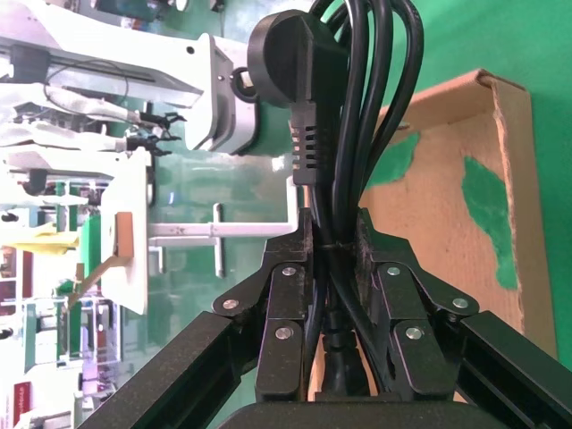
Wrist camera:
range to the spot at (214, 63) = 190 cm
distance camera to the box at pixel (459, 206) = 27 cm
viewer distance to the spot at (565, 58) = 21 cm
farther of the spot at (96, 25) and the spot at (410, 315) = the spot at (96, 25)
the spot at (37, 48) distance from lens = 161 cm
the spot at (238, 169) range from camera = 209 cm
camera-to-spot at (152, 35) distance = 187 cm
